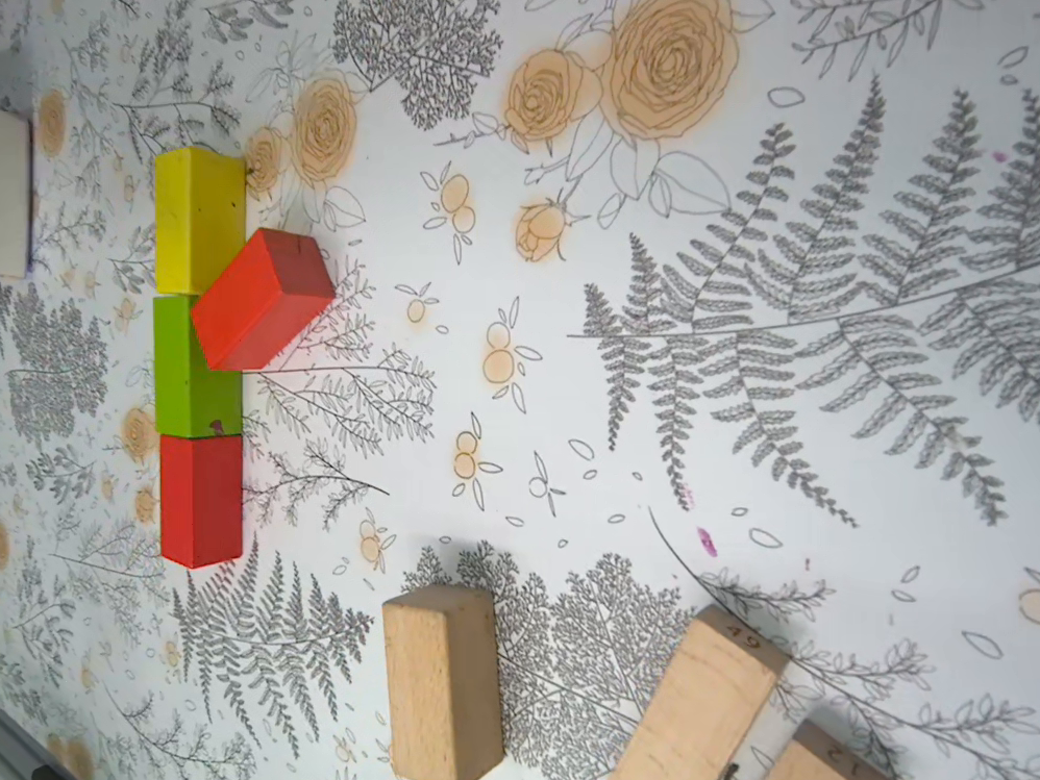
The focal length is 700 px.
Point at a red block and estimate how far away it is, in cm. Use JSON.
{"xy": [268, 296], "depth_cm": 27.9}
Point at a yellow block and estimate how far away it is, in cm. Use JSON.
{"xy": [199, 179], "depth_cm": 31.0}
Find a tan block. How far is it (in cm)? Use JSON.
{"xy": [720, 678], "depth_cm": 19.1}
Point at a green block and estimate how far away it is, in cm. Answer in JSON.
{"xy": [199, 400], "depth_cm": 32.3}
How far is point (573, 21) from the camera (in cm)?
21.9
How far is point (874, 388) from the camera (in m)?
0.176
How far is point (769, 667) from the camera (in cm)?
18.4
